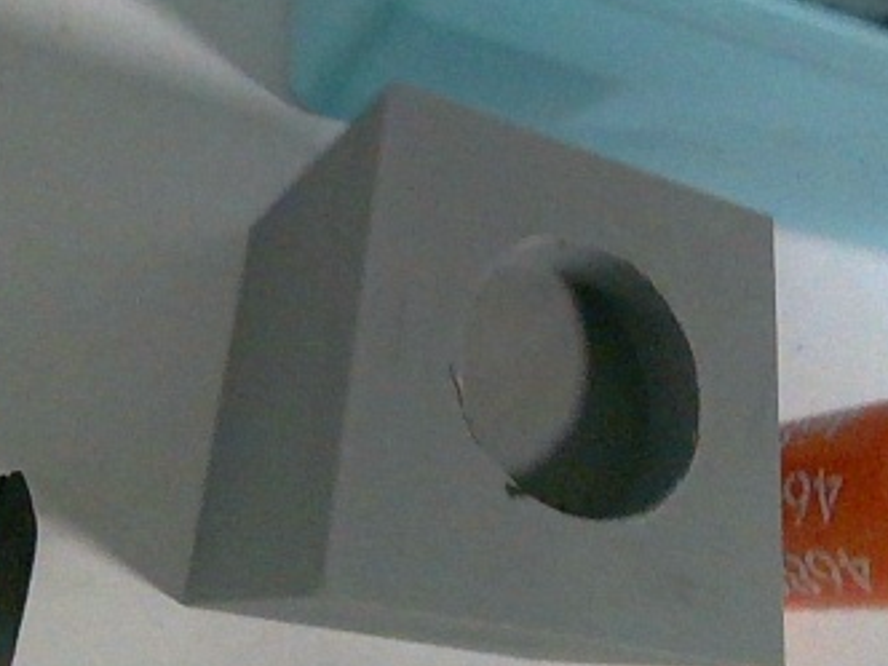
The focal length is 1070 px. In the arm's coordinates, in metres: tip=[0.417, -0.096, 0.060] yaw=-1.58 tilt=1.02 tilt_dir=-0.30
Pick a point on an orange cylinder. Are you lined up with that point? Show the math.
Orange cylinder: pixel (883, 498)
Going straight down, the gripper lands at: (94, 623)
Gap right in the picture ≈ 0.143 m
Gap up in the picture ≈ 0.025 m
Picture right, in the arm's axes = (cos(yaw), sin(yaw)) = (cos(-1.58), sin(-1.58)) = (-0.009, -1.000)
Picture up, in the arm's axes = (-sin(yaw), cos(yaw)) = (1.000, -0.009)
Move = gap right × picture right + gap up × picture up = 0.143 × (-0.009, -1.000) + 0.025 × (1.000, -0.009) = (0.024, -0.143) m
Goal = tip + move = (0.417, -0.096) + (0.024, -0.143) = (0.441, -0.239) m
Distance to move = √(0.024² + (-0.143)²) = 0.145 m
Lined up (within 0.02 m)? 0.145 ≥ 0.02, so no
